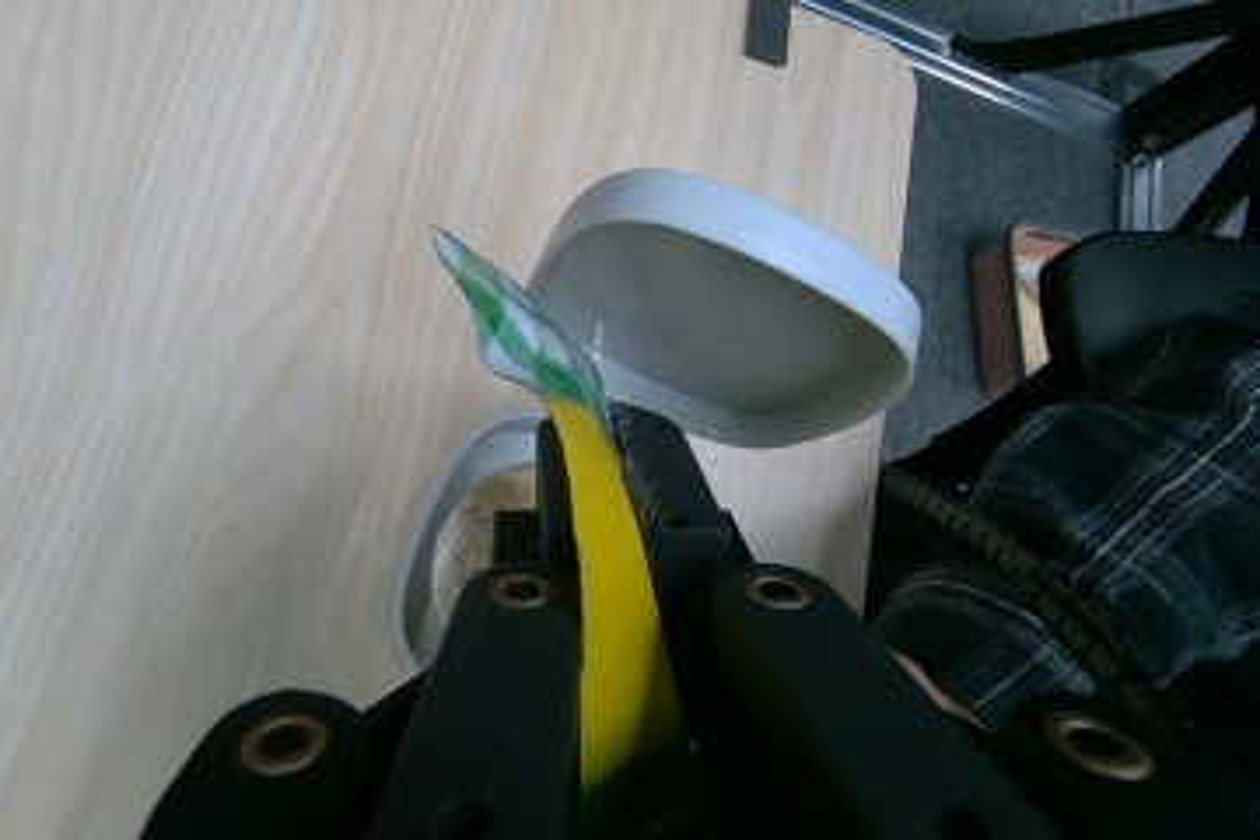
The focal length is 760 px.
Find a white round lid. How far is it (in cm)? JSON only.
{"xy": [743, 323], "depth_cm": 15.9}
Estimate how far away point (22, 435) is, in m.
0.26
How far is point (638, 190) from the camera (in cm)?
13.0
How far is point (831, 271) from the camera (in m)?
0.13
